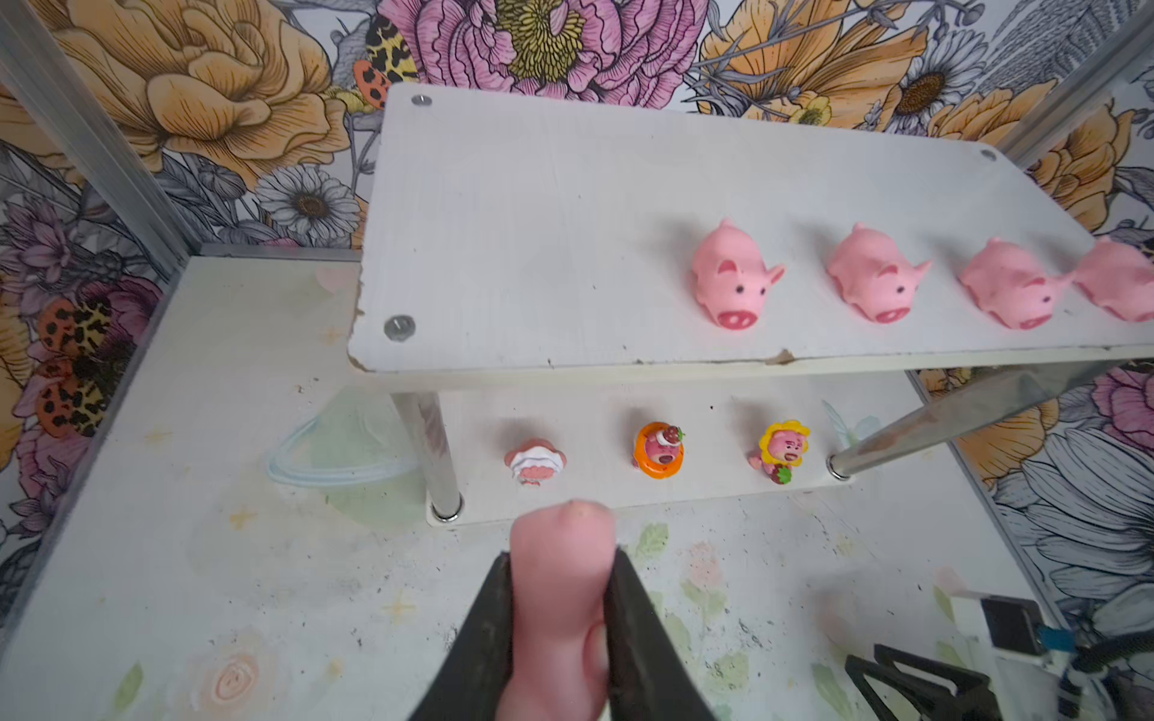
Find the true width of the orange-rimmed toy at (659, 439).
roughly 49mm

What is the distance between the camera and the plain pink pig at (1016, 294)?
roughly 218mm

distance from camera to the orange-rimmed toy at (659, 439)?
roughly 409mm

